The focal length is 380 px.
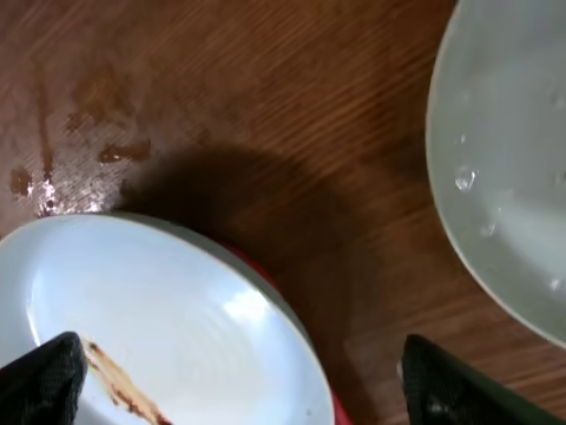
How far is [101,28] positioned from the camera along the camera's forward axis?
16.9cm

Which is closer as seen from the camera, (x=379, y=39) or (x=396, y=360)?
(x=379, y=39)

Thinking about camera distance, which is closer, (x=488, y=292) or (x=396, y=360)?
(x=488, y=292)

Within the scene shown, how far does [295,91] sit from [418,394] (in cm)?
12.0

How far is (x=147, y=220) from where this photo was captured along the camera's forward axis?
0.17 m

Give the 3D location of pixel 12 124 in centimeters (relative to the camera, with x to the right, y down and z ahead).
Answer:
(-14.7, -4.8, 19.1)

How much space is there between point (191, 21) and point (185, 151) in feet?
0.19

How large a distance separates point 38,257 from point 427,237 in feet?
0.63

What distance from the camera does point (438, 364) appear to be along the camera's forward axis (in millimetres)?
81

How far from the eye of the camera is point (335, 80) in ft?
0.52

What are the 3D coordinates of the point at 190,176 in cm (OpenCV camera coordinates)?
(-4.5, -1.7, 18.1)

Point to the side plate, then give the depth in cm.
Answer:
(540, 177), 15.3 cm

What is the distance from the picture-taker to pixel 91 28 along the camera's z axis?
170 mm

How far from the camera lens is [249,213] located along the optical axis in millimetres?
180

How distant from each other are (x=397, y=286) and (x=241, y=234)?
7.5 centimetres

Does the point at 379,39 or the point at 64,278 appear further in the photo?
the point at 64,278

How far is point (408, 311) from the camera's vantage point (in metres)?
0.18

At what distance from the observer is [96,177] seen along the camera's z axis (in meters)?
0.19
